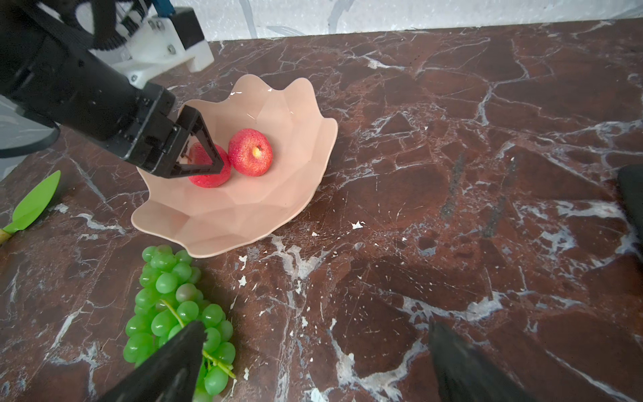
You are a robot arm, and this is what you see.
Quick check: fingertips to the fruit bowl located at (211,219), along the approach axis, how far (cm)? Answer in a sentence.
The forward offset of the fruit bowl located at (211,219) from the gripper's fingertips along the gripper's pointing direction is 17.8 cm.
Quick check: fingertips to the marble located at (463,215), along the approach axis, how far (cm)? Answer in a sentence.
The forward offset of the marble located at (463,215) from the gripper's fingertips along the gripper's pointing direction is 14.9 cm.
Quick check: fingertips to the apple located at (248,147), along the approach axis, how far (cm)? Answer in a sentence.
The forward offset of the apple located at (248,147) from the gripper's fingertips along the gripper's pointing direction is 22.2 cm.
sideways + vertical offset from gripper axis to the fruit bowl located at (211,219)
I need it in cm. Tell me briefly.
Move 12.2 cm left and 5.5 cm down.
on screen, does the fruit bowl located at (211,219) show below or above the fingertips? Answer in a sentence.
The fruit bowl located at (211,219) appears above the fingertips in the shot.
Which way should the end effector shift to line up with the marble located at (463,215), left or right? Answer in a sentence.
For alignment with the marble located at (463,215), the direction of travel is right.
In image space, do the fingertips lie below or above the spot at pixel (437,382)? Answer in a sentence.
The fingertips appear above the spot at pixel (437,382) in the picture.
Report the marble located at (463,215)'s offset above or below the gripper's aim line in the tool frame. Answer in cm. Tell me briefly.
It's 3.4 cm down.
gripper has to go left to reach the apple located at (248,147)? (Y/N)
Y.
